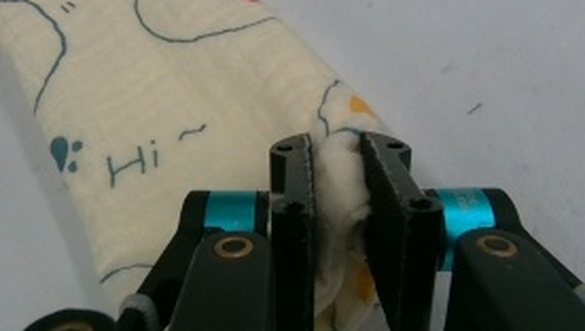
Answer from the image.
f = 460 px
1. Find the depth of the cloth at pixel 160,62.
It's about 12.8 cm away.
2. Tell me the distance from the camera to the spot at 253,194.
About 8.2 cm from the camera.
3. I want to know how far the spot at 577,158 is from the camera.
Roughly 10.7 cm from the viewpoint.
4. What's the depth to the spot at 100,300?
Somewhere near 10.6 cm.
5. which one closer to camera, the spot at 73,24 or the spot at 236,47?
The spot at 236,47, by the look of it.
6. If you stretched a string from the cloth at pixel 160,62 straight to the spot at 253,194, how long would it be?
I get 6.5 cm.
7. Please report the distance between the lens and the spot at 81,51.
14.0 cm.
